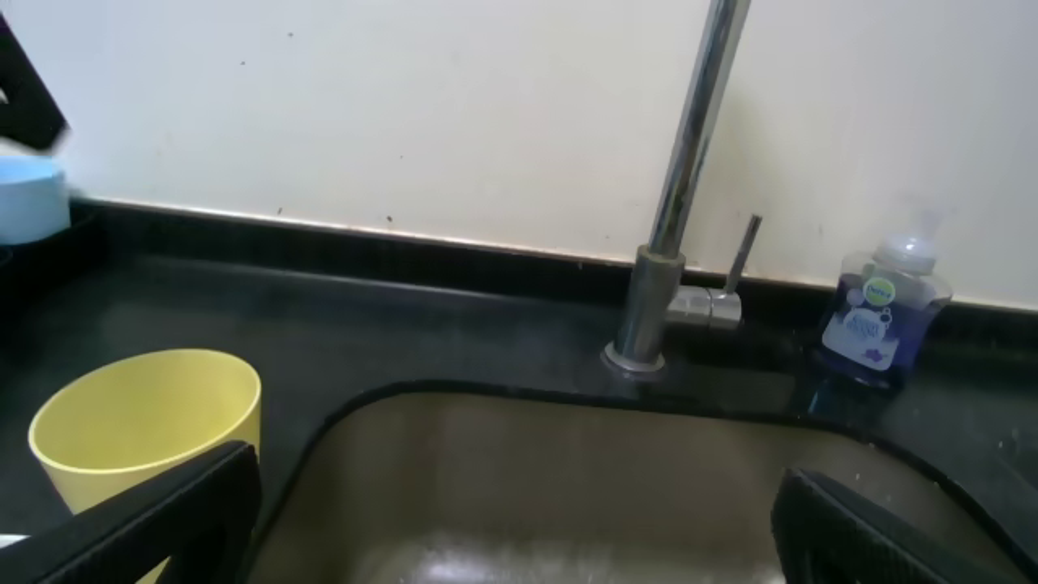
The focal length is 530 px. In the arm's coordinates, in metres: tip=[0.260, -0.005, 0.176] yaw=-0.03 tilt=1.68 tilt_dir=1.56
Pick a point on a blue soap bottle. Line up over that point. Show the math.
Blue soap bottle: pixel (884, 309)
Spot straight below the gripper: below the picture
Gap right in the picture ≈ 0.287 m
Gap up in the picture ≈ 0.323 m
Picture right, in the arm's axes = (cos(yaw), sin(yaw)) = (cos(-0.03), sin(-0.03)) = (1.000, -0.030)
Picture up, in the arm's axes = (-sin(yaw), cos(yaw)) = (0.030, 1.000)
Move = gap right × picture right + gap up × picture up = 0.287 × (1.000, -0.030) + 0.323 × (0.030, 1.000) = (0.297, 0.314) m
New position = tip + move = (0.260, -0.005) + (0.297, 0.314) = (0.557, 0.309) m
Length of the move = √(0.297² + 0.314²) = 0.432 m
Lined up before moving (within 0.02 m)? 0.432 ≥ 0.02, so no
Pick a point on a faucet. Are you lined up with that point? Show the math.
Faucet: pixel (681, 195)
Spot straight below the gripper: below the picture
Gap right in the picture ≈ 0.102 m
Gap up in the picture ≈ 0.319 m
Picture right, in the arm's axes = (cos(yaw), sin(yaw)) = (cos(-0.03), sin(-0.03)) = (1.000, -0.030)
Picture up, in the arm's axes = (-sin(yaw), cos(yaw)) = (0.030, 1.000)
Move = gap right × picture right + gap up × picture up = 0.102 × (1.000, -0.030) + 0.319 × (0.030, 1.000) = (0.112, 0.316) m
New position = tip + move = (0.260, -0.005) + (0.112, 0.316) = (0.372, 0.311) m
Length of the move = √(0.112² + 0.316²) = 0.335 m
Lined up (within 0.02 m)? 0.335 ≥ 0.02, so no
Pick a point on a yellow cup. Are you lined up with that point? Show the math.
Yellow cup: pixel (148, 429)
Spot straight below the gripper: below the picture
Gap right in the picture ≈ -0.175 m
Gap up in the picture ≈ 0.106 m
Picture right, in the arm's axes = (cos(yaw), sin(yaw)) = (cos(-0.03), sin(-0.03)) = (1.000, -0.030)
Picture up, in the arm's axes = (-sin(yaw), cos(yaw)) = (0.030, 1.000)
Move = gap right × picture right + gap up × picture up = -0.175 × (1.000, -0.030) + 0.106 × (0.030, 1.000) = (-0.172, 0.111) m
New position = tip + move = (0.260, -0.005) + (-0.172, 0.111) = (0.088, 0.106) m
Length of the move = √((-0.172)² + 0.111²) = 0.205 m
Lined up (within 0.02 m)? 0.205 ≥ 0.02, so no
